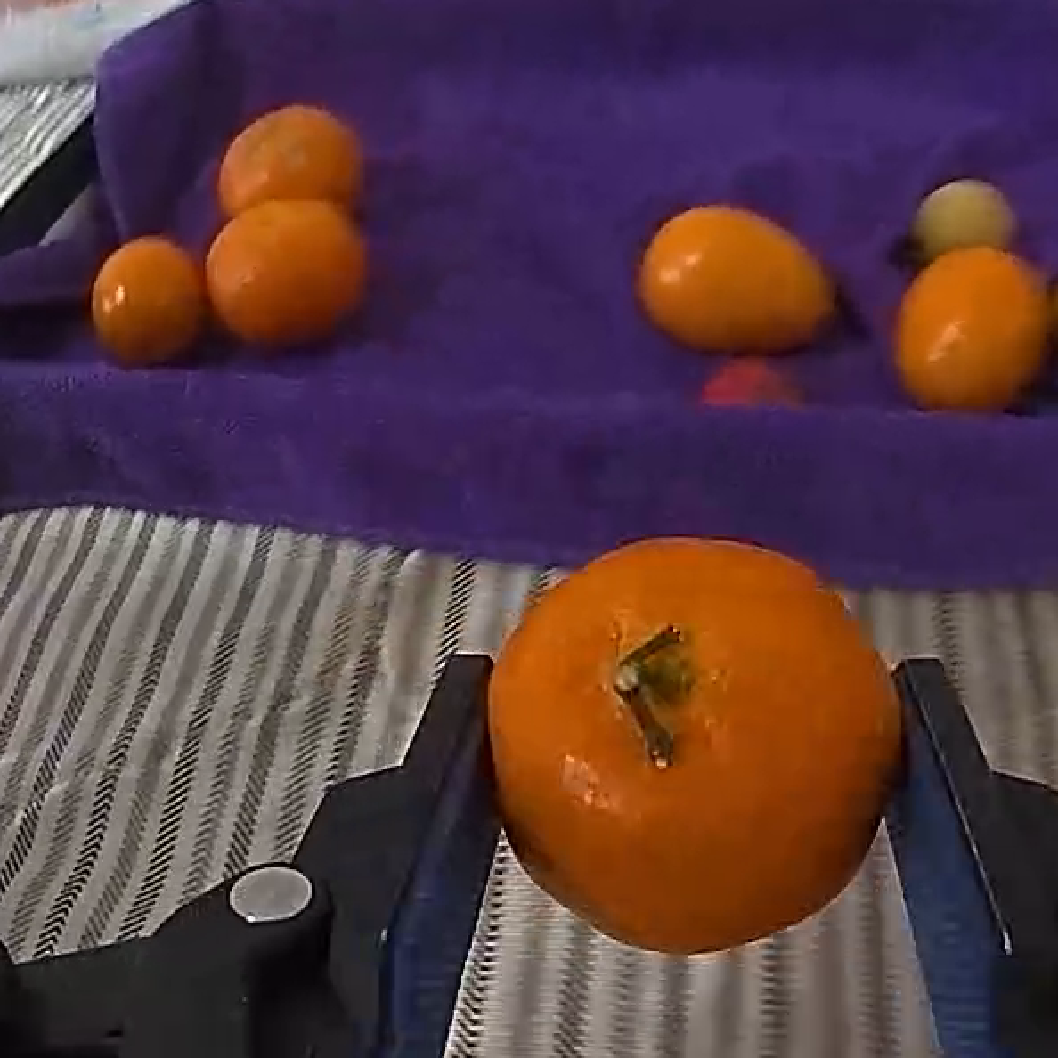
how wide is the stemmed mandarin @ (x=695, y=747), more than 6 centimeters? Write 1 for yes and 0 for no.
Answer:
0
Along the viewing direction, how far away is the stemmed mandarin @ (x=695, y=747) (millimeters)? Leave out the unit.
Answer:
90
